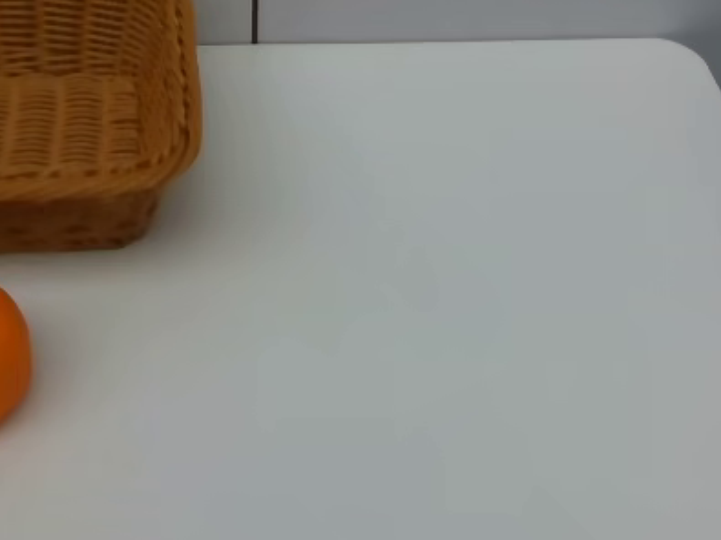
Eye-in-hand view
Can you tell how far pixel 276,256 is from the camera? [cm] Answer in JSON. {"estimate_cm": 54.1}
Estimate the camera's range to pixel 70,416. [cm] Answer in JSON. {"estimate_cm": 46.0}
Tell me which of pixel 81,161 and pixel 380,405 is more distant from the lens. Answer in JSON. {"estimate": "pixel 81,161"}
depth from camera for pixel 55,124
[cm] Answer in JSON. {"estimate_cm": 58.5}
